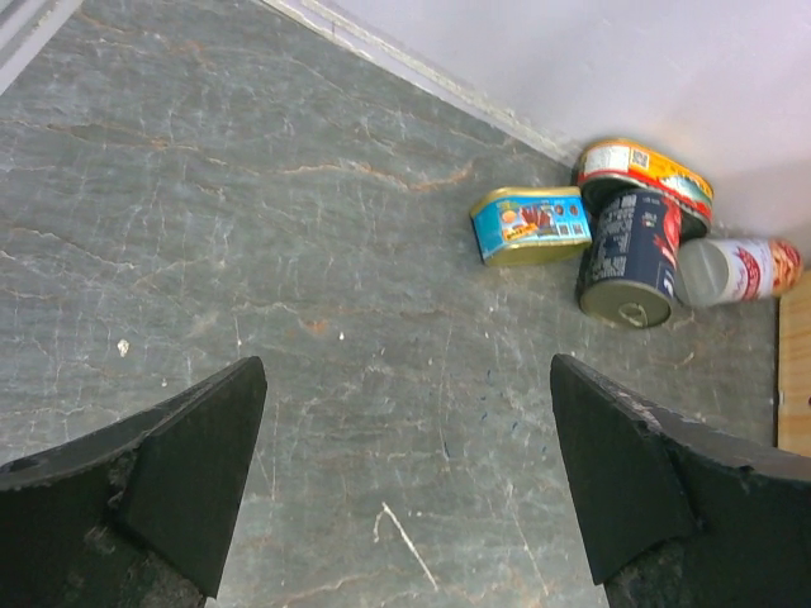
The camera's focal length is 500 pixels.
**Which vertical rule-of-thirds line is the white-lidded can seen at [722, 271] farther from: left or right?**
Left

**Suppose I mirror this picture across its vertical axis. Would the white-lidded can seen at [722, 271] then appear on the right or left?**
Left

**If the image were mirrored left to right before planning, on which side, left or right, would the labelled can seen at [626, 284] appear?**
Left

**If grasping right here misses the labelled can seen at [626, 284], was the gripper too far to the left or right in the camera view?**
Left

